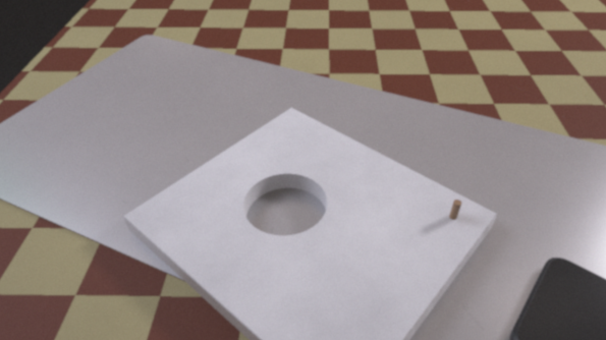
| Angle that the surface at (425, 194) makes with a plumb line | 90 degrees |
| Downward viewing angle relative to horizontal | 43 degrees |
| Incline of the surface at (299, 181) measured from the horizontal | 90 degrees |
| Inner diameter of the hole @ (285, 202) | 2.1in |
